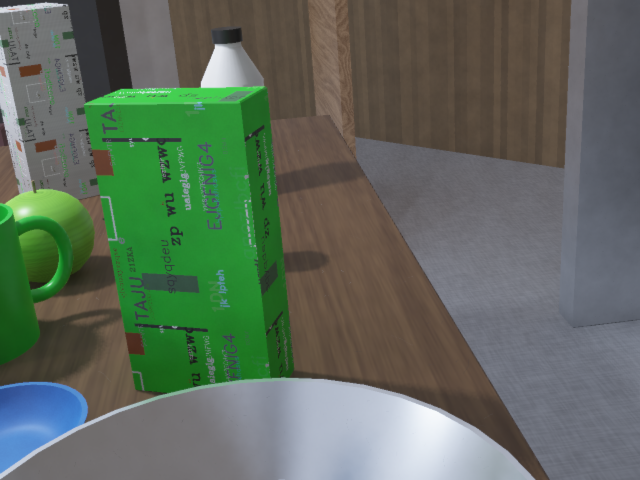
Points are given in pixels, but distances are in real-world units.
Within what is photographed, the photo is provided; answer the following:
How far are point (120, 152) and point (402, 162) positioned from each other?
2.696 metres

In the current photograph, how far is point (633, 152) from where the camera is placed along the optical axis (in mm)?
1624

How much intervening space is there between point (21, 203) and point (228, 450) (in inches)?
12.82

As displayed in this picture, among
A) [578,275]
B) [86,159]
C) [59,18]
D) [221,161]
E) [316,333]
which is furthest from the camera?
[578,275]

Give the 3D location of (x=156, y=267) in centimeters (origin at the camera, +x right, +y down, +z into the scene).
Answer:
(-9.2, 1.5, 44.6)

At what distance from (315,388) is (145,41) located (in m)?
3.912

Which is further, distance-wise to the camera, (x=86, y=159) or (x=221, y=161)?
(x=86, y=159)

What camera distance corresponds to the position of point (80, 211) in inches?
25.18

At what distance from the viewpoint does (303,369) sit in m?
0.494

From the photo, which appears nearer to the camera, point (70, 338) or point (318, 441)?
point (318, 441)

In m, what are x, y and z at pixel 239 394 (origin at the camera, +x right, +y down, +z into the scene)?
(-0.040, 0.077, 0.396)

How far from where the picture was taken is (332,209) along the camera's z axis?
2.529 feet

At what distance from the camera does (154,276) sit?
449 millimetres

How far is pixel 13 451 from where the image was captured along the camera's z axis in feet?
1.403

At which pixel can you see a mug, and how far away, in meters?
[15,281], 0.529 meters

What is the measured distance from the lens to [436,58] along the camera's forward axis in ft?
10.106

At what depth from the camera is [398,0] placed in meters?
3.117

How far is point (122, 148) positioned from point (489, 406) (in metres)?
0.245
